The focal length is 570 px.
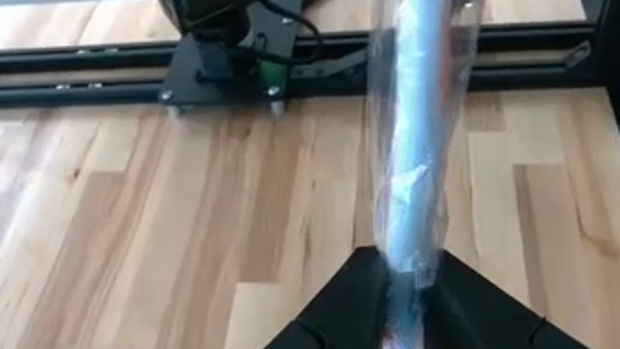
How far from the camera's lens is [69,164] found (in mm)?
571

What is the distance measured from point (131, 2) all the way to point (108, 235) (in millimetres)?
336

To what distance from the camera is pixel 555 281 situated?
40.6cm

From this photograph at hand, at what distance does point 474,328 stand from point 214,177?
18.48 inches

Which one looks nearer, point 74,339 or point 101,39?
point 74,339

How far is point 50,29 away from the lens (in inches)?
27.59

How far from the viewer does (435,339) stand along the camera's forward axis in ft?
0.283

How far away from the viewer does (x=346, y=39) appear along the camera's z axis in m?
0.574

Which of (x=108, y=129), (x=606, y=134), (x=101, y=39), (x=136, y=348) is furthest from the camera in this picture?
(x=101, y=39)

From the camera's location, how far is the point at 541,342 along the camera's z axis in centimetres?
6.7

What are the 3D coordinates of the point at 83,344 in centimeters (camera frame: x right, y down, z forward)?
(-17.2, 13.0, 44.2)

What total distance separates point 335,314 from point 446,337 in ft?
0.055

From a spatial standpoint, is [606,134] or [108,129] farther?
[108,129]

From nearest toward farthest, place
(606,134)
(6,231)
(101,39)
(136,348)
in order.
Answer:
(136,348)
(606,134)
(6,231)
(101,39)

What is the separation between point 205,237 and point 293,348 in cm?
42.8

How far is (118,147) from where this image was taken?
0.573 m

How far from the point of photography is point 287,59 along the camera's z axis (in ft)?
1.821

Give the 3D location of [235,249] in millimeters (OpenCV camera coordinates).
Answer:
(-61, 62, 473)

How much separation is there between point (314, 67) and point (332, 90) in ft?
0.092

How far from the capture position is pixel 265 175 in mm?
517

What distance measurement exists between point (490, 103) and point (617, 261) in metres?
0.188

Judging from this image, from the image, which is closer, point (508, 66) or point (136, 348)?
point (136, 348)

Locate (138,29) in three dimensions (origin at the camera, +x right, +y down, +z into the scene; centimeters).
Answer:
(-19.6, -16.7, 67.1)
